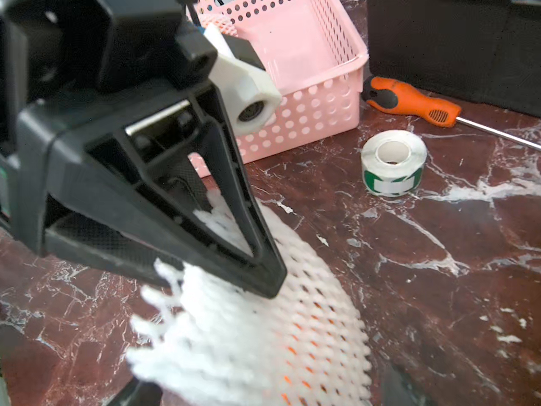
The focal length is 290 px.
What margin of depth does the point at 346,351 have over the point at 18,59, in m?
=> About 0.056 meters
What margin of depth does the point at 404,154 have over the point at 474,348, in m?
=> About 0.072 meters
What margin of depth does the point at 519,134 have over the point at 308,260, in m?
=> About 0.127 meters
Could you tell me how far apart the point at 474,348 and the point at 377,113 really are, in m?
=> About 0.233 meters
What's the z-distance of the point at 377,113 from the camera, in m?
=> About 0.329 meters
Length of the straight line joining the point at 308,260 and the point at 346,351, in m?
=> About 0.040 meters
What's the length of the vector from the point at 18,59 to the point at 519,134, in m?
=> About 0.348 meters
